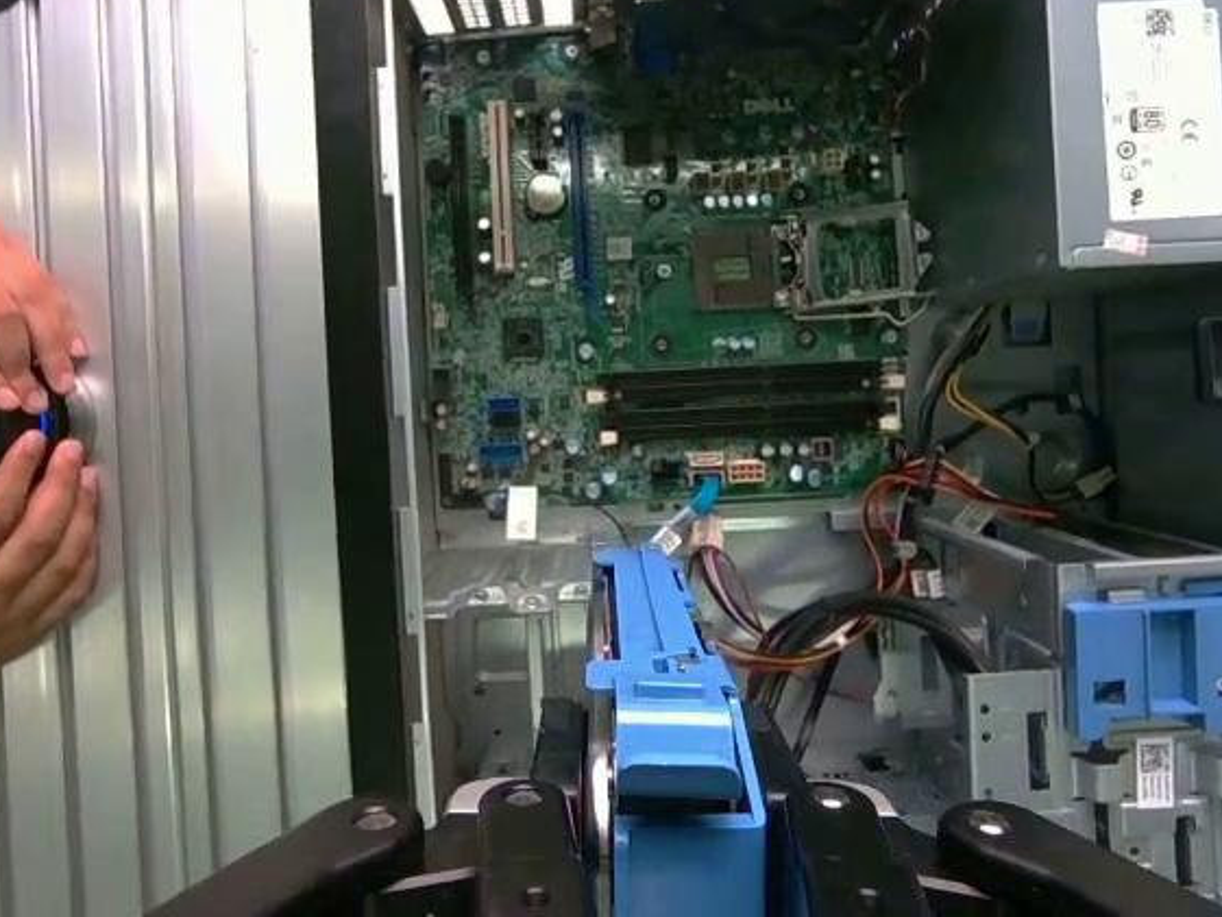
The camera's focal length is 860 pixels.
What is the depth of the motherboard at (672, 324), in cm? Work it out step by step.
Actual size: about 21.8 cm
Opposite edges: (665, 74), (677, 497)
Apparent size = sqrt((677 - 665)^2 + (497 - 74)^2) = 423 px
Depth = focal length * actual size / apparent size = 860 * 21.8 / 423 = 44.3 cm
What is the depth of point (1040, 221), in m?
0.315
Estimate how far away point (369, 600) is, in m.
0.293
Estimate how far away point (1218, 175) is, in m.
0.302
